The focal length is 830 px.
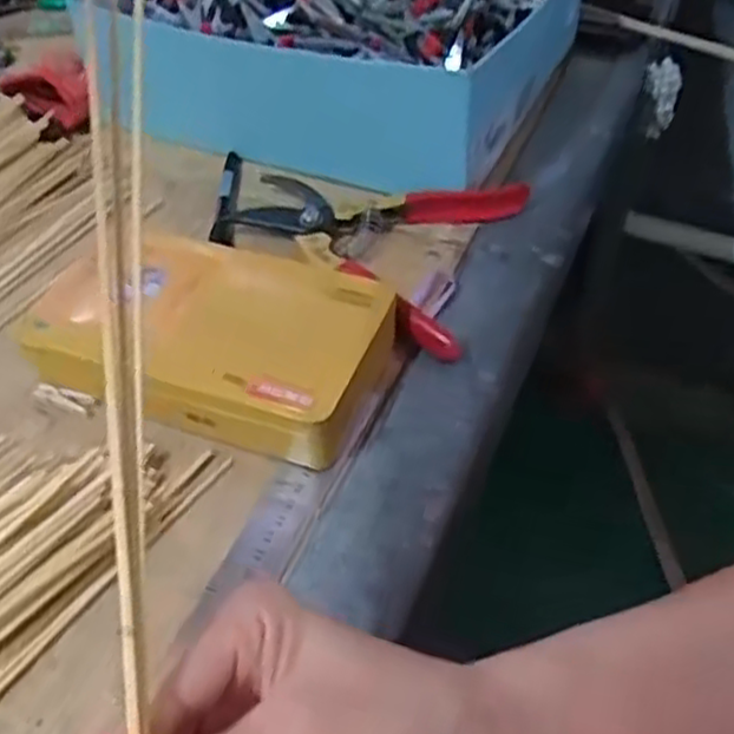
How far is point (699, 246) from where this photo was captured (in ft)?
3.801

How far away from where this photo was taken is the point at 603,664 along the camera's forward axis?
0.294m

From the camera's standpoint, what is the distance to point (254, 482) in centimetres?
41.4

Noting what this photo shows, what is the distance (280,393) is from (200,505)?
67mm

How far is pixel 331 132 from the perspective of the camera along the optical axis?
564 mm

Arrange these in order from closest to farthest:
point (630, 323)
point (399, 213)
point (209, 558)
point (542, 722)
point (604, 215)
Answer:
point (542, 722)
point (209, 558)
point (399, 213)
point (604, 215)
point (630, 323)

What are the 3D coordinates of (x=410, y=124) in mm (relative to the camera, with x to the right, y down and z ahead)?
(28, -156, 535)

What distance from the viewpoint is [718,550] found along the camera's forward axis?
151.1 cm

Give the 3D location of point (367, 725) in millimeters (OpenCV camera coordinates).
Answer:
(0, 103, 242)

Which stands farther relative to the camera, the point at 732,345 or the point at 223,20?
the point at 732,345

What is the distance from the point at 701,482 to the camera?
147.4 centimetres

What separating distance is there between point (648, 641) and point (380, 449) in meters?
0.156

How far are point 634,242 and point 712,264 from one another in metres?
0.156

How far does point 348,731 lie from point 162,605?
0.156 m

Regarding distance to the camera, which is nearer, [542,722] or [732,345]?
[542,722]

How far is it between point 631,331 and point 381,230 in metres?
0.837

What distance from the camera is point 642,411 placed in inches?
54.65

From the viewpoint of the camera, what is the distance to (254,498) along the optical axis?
0.406 meters

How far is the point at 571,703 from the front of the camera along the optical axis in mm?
278

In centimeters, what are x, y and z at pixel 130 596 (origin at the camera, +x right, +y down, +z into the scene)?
(-6.6, 6.4, 23.1)

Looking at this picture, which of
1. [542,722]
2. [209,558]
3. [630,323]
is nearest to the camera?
[542,722]

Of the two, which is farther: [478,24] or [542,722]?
[478,24]

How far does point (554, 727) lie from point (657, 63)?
0.604m
